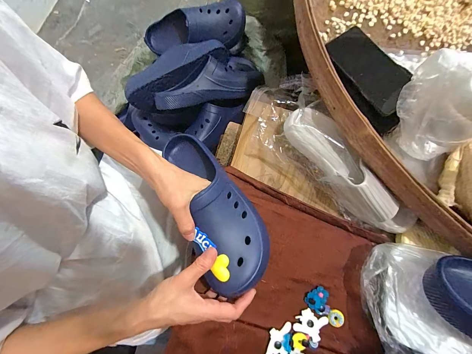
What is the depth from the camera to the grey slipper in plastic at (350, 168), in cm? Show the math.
Edges: (292, 112), (396, 233)
Real size across the line of sight ≈ 26.4 cm
Apparent size = √((396 - 292)² + (233 - 112)²) = 160 px
Focal length ≈ 230 px
Distance = focal length · real size / apparent size = 230 · 26.4 / 160 = 38.0 cm
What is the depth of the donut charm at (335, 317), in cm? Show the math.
Edges: (336, 309), (336, 327)
Real size across the line of sight ≈ 3.0 cm
Apparent size = 327 - 309 = 18 px
Distance = focal length · real size / apparent size = 230 · 3.0 / 18 = 38.3 cm
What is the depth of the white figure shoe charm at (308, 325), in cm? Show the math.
Edges: (292, 325), (320, 339)
Real size across the line of sight ≈ 4.8 cm
Apparent size = √((320 - 292)² + (339 - 325)²) = 31 px
Distance = focal length · real size / apparent size = 230 · 4.8 / 31 = 35.6 cm
